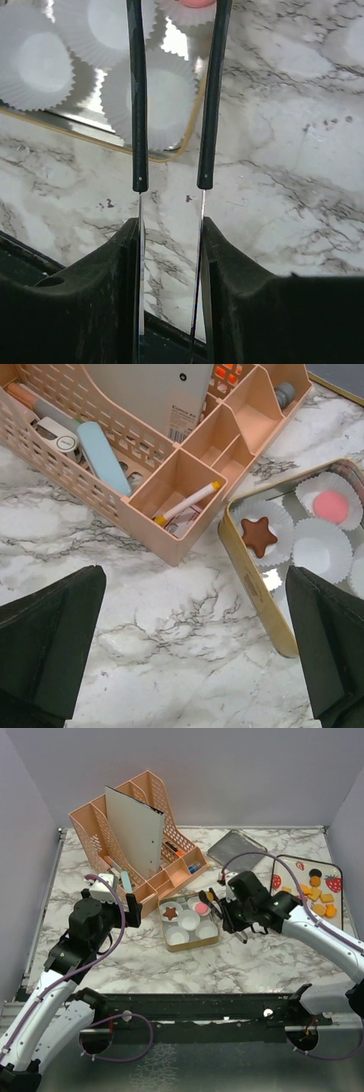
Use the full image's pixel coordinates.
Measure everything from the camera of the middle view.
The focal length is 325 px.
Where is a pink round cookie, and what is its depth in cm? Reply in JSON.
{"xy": [329, 504], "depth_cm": 42.0}
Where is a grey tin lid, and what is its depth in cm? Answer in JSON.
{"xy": [355, 365], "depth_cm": 54.9}
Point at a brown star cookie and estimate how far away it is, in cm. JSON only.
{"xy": [257, 535], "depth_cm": 38.6}
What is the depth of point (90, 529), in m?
0.377
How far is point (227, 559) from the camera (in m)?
0.387
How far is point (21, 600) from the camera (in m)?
0.100
